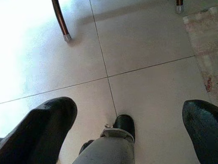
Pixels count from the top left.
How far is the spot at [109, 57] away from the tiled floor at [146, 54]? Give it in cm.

They're about 13.3 cm apart.

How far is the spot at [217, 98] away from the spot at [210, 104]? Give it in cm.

They're about 59.6 cm apart.

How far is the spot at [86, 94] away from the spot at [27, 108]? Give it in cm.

They're about 23.4 cm apart.

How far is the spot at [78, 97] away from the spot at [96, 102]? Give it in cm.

They're about 6.9 cm apart.

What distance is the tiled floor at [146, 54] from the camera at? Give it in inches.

Close to 23.9 in.

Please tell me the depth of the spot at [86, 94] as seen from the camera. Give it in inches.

24.6 in or so.

